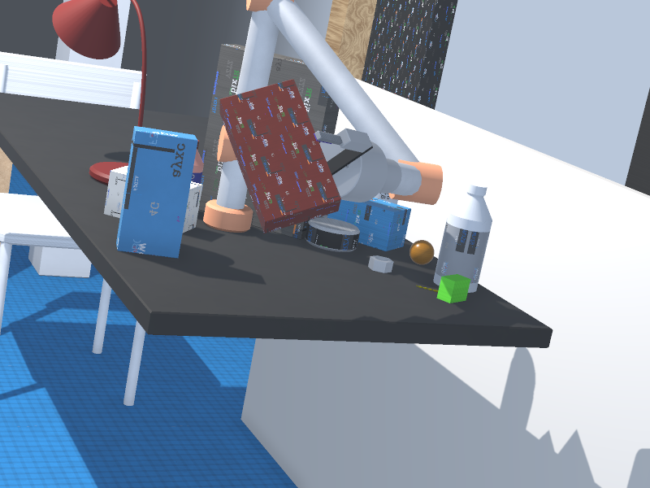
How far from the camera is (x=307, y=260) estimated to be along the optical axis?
1804 millimetres

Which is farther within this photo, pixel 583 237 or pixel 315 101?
pixel 583 237

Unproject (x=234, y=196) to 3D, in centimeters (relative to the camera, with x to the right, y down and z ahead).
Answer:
(-14.3, -7.5, 188.2)

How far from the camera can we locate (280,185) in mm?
1429

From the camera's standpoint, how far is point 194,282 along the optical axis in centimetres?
158.1

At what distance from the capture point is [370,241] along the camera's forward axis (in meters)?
1.969

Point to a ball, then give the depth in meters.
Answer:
(422, 252), 1.893 meters

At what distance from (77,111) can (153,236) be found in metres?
1.131

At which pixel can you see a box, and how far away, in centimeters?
[376, 222], 195.9 centimeters

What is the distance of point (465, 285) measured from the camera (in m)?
1.743

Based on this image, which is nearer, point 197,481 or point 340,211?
point 340,211

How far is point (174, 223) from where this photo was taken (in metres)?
1.663

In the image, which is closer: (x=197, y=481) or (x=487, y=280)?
(x=487, y=280)

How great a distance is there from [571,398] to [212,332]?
80.1 centimetres

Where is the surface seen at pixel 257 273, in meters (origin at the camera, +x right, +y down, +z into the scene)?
(-0.094, 0.042, 1.682)

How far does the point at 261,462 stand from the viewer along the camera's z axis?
304.7cm

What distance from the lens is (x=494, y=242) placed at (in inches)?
89.01

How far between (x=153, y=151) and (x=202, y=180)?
0.353 metres

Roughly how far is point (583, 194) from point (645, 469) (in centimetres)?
47.3
